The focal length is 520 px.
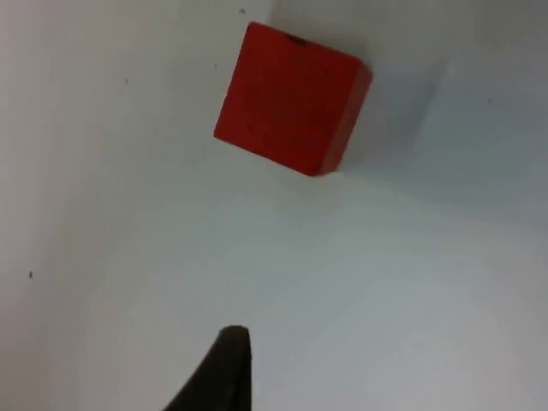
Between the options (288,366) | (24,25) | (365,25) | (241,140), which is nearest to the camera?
(241,140)

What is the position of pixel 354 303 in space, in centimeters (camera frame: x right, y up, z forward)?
(4.1, -4.2, 26.2)

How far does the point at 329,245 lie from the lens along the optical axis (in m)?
0.262

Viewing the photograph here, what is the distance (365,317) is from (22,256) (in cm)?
20.4

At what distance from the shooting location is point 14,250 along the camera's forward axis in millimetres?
315

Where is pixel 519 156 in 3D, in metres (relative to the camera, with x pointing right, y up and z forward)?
(0.110, 0.029, 0.235)

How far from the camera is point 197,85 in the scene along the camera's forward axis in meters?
0.273

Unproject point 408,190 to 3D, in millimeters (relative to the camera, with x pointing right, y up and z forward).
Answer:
(65, 14, 249)

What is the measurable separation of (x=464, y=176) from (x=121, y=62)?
0.186m

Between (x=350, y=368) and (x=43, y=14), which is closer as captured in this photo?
(x=350, y=368)

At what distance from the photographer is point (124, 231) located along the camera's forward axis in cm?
29.4

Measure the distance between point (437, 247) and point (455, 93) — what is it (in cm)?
7.1

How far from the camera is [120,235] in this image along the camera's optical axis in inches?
11.59

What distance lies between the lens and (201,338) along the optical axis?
28.8cm

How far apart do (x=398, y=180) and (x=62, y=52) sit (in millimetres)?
196

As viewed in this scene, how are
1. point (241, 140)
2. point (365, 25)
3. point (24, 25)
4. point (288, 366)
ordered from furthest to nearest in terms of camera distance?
point (24, 25) > point (288, 366) > point (365, 25) > point (241, 140)

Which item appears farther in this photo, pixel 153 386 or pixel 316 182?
pixel 153 386

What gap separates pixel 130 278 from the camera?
0.971 feet

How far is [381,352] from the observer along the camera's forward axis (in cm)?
26.1

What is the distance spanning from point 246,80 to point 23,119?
15.9 cm

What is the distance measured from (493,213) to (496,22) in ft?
0.277

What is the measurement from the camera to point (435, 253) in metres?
0.249

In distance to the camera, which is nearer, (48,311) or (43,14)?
(43,14)
